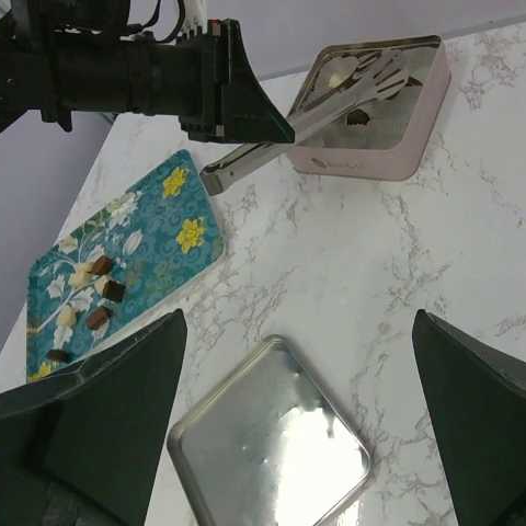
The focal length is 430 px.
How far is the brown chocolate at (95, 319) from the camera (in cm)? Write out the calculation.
Actual span ≈ 3.8 cm
Edge pixels: (88, 326), (108, 309)
Span in the image = √((108 - 88)² + (326 - 309)²) = 26 px
Depth = focal length × actual span / span in the image = 430 × 3.8 / 26 = 62.8 cm
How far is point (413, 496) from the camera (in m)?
0.366
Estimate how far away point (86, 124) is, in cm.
92.9
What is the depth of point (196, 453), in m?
0.475
